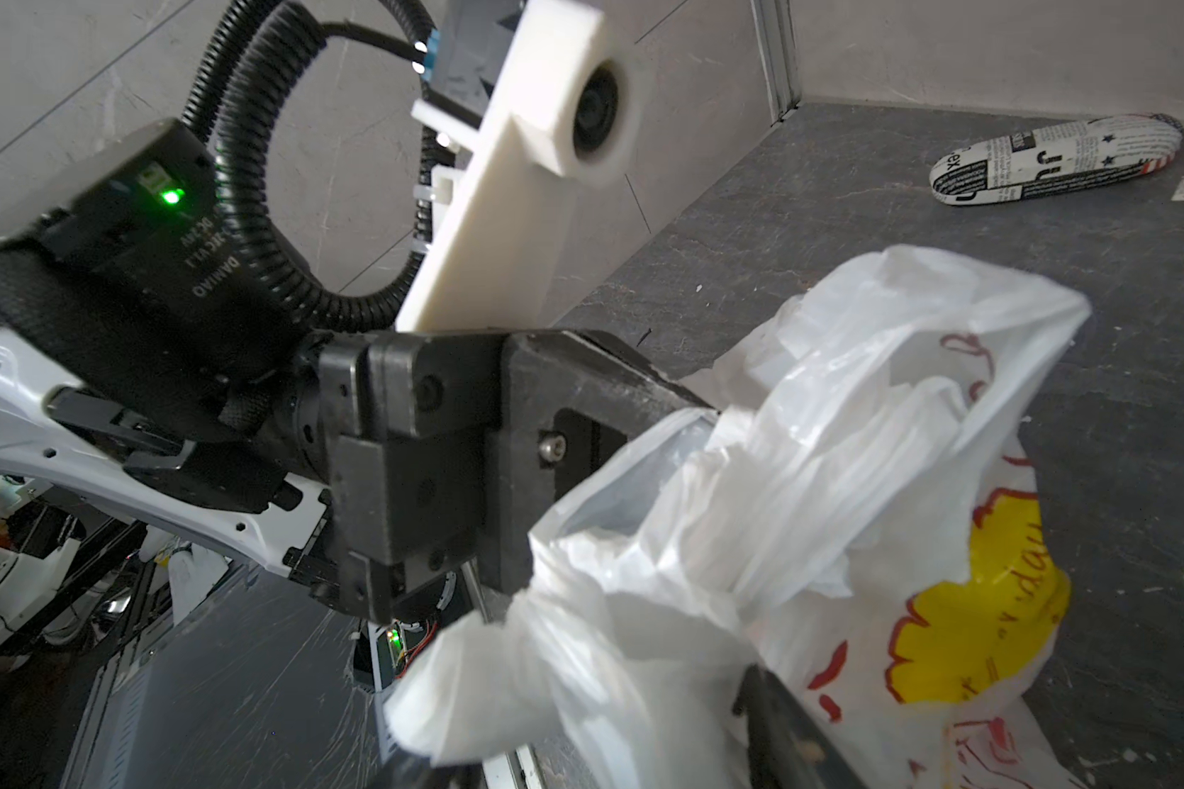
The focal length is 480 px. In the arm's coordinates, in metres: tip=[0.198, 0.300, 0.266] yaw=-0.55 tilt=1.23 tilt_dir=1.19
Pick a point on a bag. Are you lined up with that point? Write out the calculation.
Bag: pixel (902, 359)
Spot straight below the gripper: (623, 690)
Error right in the image ~ 0.065 m
Error up in the image ~ 0.041 m
Image right, in the arm's axes = (cos(yaw), sin(yaw)) = (cos(-0.55), sin(-0.55)) = (0.853, -0.523)
Image up, in the arm's axes = (-sin(yaw), cos(yaw)) = (0.523, 0.853)
Move = error right * image right + error up * image up = 0.065 * (0.853, -0.523) + 0.041 * (0.523, 0.853) = (0.077, 0.001) m
New position = tip + move = (0.198, 0.300) + (0.077, 0.001) = (0.275, 0.301) m
Length of the move = sqrt(0.077**2 + 0.001**2) = 0.077 m
Lined up (within 0.02 m)? 0.077 >= 0.02, so no
